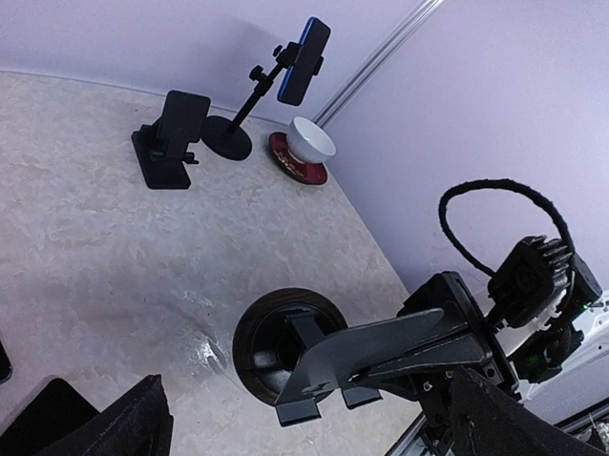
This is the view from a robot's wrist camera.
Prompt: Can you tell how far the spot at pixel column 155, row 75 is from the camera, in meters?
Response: ~0.555 meters

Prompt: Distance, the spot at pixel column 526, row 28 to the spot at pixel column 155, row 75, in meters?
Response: ~0.809 meters

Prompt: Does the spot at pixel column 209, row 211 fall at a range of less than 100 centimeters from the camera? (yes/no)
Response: Yes

